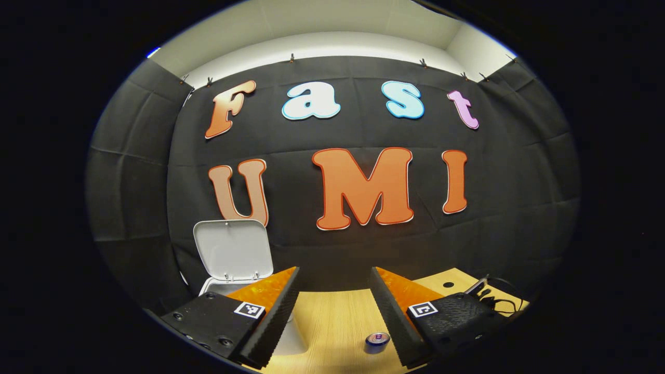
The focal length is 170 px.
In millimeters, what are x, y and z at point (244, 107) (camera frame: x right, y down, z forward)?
(-440, -462, 664)

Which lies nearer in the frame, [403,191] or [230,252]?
[230,252]

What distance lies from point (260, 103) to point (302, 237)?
28.94 inches

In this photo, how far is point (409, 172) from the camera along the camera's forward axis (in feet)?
2.008

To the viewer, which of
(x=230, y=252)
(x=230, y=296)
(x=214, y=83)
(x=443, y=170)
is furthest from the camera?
(x=214, y=83)

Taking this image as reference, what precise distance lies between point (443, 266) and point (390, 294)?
82.9 centimetres

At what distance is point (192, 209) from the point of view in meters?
0.629

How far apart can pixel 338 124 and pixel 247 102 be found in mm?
510

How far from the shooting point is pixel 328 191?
2.032ft

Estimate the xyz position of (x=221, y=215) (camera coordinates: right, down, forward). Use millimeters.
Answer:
(-529, 147, 661)

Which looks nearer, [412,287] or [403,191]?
[412,287]

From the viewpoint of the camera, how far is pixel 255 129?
65.3 cm

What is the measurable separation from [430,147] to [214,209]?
41.07 inches

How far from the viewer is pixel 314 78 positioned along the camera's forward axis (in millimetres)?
651

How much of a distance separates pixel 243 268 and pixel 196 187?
0.571 metres

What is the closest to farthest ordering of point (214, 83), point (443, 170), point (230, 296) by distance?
point (230, 296)
point (443, 170)
point (214, 83)

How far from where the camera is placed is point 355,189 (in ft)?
2.007

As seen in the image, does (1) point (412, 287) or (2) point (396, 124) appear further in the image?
(2) point (396, 124)

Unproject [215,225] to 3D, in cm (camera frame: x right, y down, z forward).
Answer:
(-31.5, 11.4, 36.3)

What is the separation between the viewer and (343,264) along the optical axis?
637 millimetres

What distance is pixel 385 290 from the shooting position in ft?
0.306

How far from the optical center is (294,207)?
2.094 feet

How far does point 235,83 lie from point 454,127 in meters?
1.249
